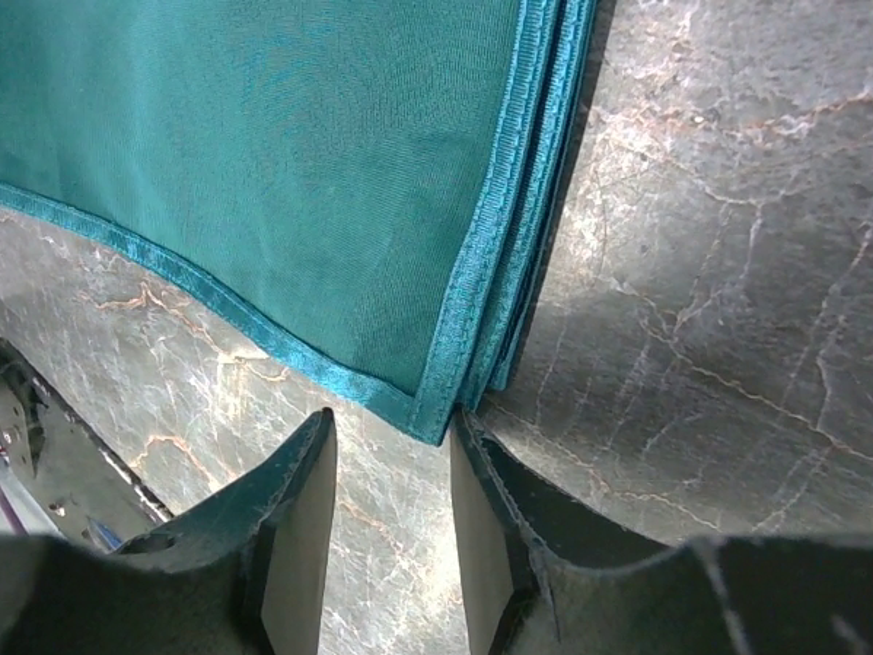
How far must you still advance to be level with the cloth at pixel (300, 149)?
About 2.3 inches, forward only.
The cloth - right of the hand or not? Write 1 for yes and 0 for no.
0
